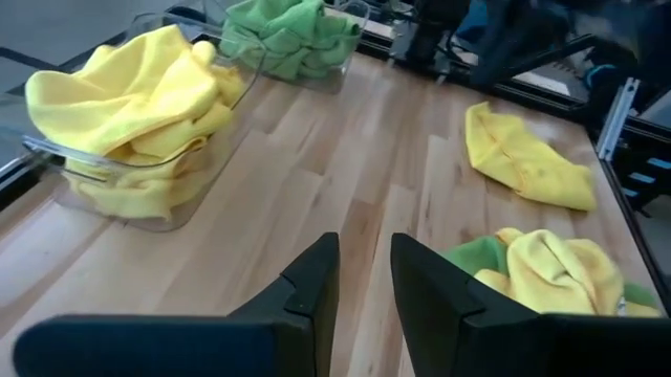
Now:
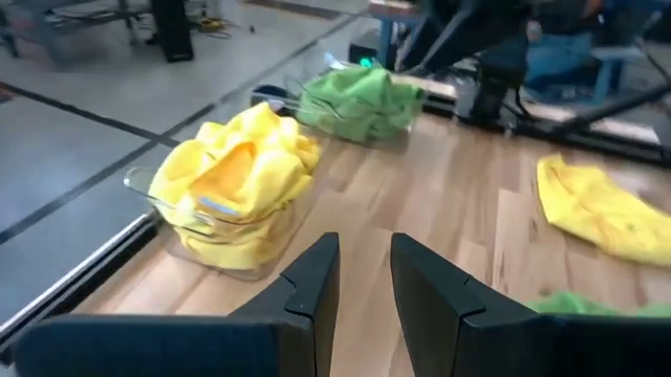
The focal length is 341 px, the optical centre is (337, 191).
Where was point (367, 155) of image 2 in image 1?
[297, 95]
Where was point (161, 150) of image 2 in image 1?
hidden
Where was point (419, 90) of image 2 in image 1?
[355, 25]
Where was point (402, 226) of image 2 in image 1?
[331, 170]
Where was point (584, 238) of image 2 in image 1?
[502, 182]
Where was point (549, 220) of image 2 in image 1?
[473, 165]
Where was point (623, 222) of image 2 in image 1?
[535, 168]
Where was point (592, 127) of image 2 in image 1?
[516, 77]
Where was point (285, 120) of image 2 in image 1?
[199, 44]
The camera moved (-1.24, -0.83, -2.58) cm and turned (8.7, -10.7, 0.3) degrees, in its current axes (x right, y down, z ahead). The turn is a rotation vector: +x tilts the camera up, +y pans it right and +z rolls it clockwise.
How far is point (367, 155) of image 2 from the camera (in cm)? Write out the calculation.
Match in image 1: (297, 95)
Lens distortion: small
Corrected for the turn = (297, 95) rotated by (-8.7, 10.7, -0.3) degrees = (361, 149)
Parallax in x = 361 - 367 = -6 px, too small to triangulate
Depth by eye: about 60.7 cm
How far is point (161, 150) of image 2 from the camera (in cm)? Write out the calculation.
Match in image 1: hidden, so can't triangulate
Depth by eye: about 207.9 cm
